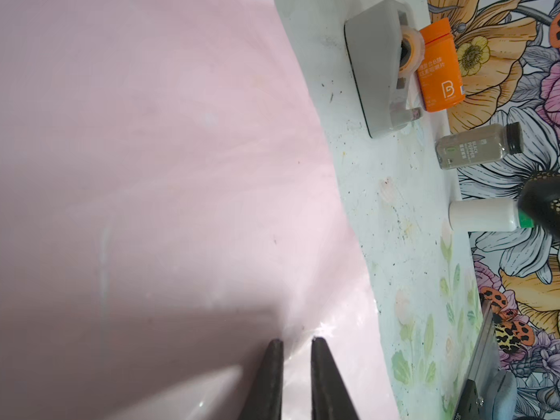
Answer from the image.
From where this photo was taken, how far away is pixel x=321, y=44 in cm?
Roughly 24.6 cm
What distance is there between pixel x=528, y=4 and pixel x=321, y=44 in cm?
Roughly 44.8 cm
Please tell me the depth of pixel x=399, y=114 as seen from the camera. Use cm.
Roughly 27.1 cm
